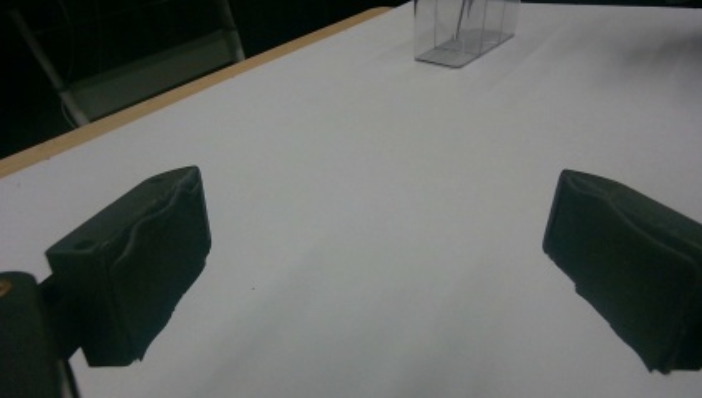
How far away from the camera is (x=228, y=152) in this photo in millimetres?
296

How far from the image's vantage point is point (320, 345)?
0.518ft

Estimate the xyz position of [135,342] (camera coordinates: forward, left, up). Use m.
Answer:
(0.068, 0.041, -0.027)

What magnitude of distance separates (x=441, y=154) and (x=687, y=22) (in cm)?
39.3

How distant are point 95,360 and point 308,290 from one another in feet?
0.389

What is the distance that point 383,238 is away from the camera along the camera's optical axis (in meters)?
0.204

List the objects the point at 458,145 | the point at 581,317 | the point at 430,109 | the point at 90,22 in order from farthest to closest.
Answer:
the point at 90,22 > the point at 430,109 > the point at 458,145 > the point at 581,317

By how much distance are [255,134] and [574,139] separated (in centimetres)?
25.2

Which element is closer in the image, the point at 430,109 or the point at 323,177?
the point at 323,177

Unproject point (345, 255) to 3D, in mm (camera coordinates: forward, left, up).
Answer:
(196, 3, -31)

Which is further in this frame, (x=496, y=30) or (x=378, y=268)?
(x=496, y=30)

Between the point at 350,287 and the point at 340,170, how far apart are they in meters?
0.102

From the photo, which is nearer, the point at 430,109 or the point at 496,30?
the point at 430,109

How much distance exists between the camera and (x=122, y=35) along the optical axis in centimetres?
153.7

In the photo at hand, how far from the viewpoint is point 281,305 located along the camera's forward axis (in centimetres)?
17.6

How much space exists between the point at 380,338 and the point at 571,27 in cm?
47.1

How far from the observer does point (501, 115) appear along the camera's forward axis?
295 millimetres

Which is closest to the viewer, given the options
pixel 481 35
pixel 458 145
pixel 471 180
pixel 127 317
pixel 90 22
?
pixel 127 317

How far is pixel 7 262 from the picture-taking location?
22.0cm

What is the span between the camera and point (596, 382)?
13.5 centimetres

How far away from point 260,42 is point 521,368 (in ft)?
7.377

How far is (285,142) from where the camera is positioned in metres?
0.299

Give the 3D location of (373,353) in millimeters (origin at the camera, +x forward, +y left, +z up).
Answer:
(153, -9, -65)
